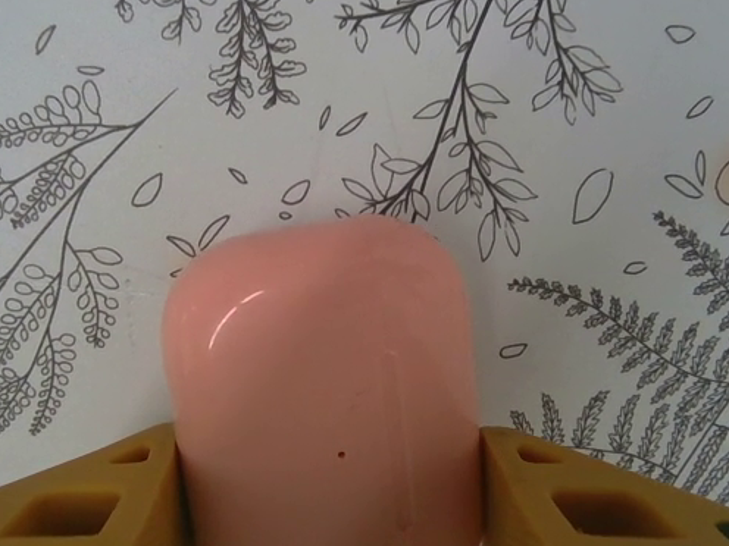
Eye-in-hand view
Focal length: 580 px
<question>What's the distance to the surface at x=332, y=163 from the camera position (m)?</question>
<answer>Estimated at 0.093 m.</answer>
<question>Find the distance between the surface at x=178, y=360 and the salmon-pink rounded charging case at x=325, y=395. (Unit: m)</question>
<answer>Just about 0.021 m.</answer>
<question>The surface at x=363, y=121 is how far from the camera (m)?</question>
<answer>0.093 m or so.</answer>
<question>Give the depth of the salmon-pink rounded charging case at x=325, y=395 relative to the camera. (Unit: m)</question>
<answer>It's about 0.078 m away.</answer>
